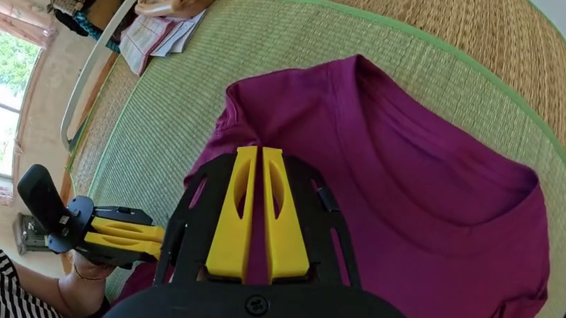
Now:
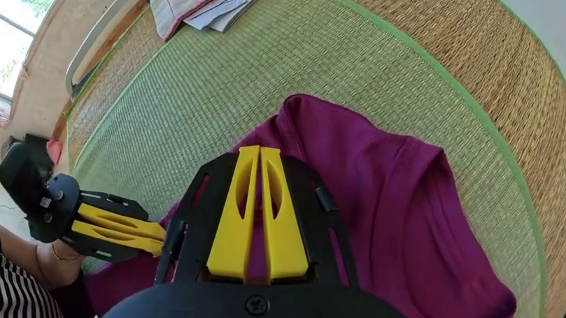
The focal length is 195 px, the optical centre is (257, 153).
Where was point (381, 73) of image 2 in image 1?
[300, 31]
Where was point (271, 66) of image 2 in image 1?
[221, 61]
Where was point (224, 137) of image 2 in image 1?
[198, 125]
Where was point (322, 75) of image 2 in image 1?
[258, 51]
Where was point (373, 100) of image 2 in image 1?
[299, 52]
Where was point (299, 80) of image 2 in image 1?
[243, 61]
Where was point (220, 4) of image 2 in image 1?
[175, 33]
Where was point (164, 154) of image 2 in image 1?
[156, 159]
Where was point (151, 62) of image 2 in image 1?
[132, 95]
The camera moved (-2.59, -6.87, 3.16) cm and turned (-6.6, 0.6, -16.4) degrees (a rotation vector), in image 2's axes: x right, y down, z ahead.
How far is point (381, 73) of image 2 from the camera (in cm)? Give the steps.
Match in image 1: (300, 31)
Lens distortion: too large to triangulate
Estimated depth ≈ 15.3 cm
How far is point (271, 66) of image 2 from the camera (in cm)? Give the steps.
Match in image 1: (221, 61)
Lens distortion: too large to triangulate
Estimated depth ≈ 20.4 cm
